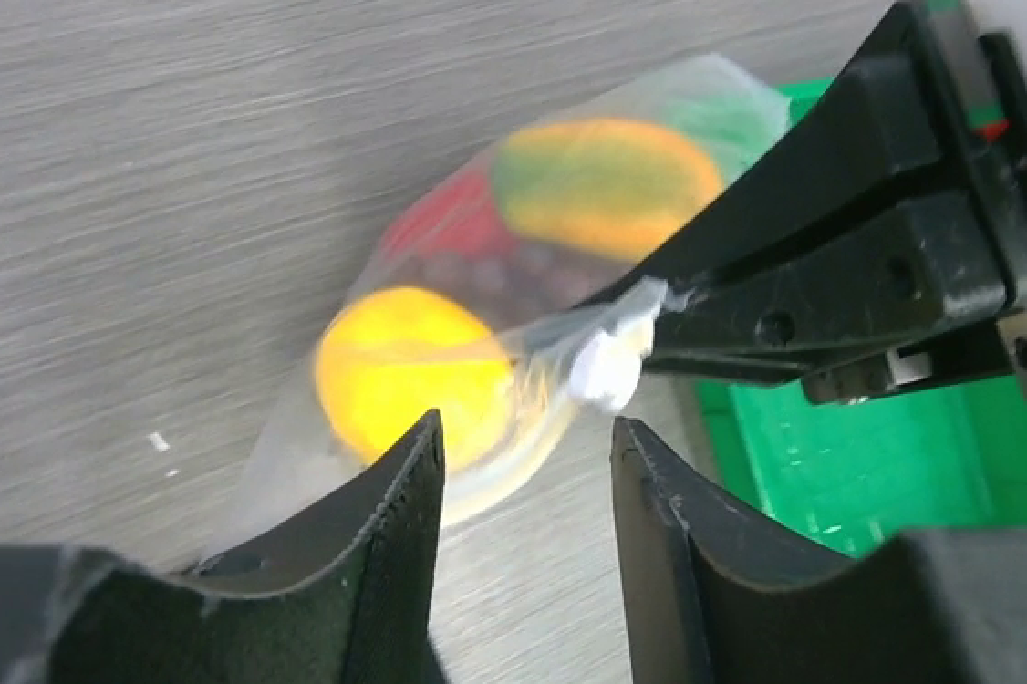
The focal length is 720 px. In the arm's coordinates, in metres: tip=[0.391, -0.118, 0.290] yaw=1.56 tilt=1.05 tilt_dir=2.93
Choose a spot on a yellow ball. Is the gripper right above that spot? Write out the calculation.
Yellow ball: pixel (380, 373)
Where the gripper would land: (385, 433)
Gap right in the picture ~ -0.019 m
Gap up in the picture ~ 0.021 m
Picture right, in the arm's axes = (cos(yaw), sin(yaw)) = (cos(1.56), sin(1.56)) = (0.011, 1.000)
Picture up, in the arm's axes = (-sin(yaw), cos(yaw)) = (-1.000, 0.011)
Move = gap right * picture right + gap up * picture up = -0.019 * (0.011, 1.000) + 0.021 * (-1.000, 0.011) = (-0.021, -0.019) m
Goal = tip + move = (0.391, -0.118) + (-0.021, -0.019) = (0.370, -0.137) m
Length of the move = sqrt((-0.021)**2 + (-0.019)**2) = 0.028 m
Lined up (within 0.02 m)? 0.028 >= 0.02, so no
